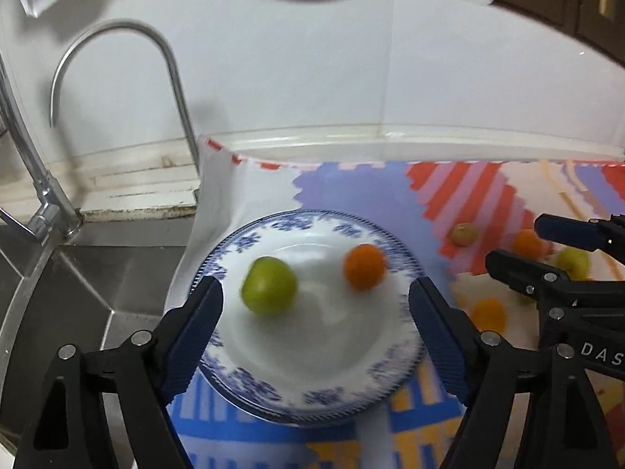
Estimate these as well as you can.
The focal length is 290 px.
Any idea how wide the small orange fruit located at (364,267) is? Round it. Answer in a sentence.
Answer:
It measures about 4 cm.
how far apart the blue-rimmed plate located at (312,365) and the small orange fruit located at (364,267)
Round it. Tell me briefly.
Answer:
9 cm
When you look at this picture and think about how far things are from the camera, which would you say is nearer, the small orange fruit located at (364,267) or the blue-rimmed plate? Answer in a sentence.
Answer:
That's the blue-rimmed plate.
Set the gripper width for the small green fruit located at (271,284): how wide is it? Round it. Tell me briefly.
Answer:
4 cm
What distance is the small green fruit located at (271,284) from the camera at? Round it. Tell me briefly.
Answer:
Estimated at 22 cm.
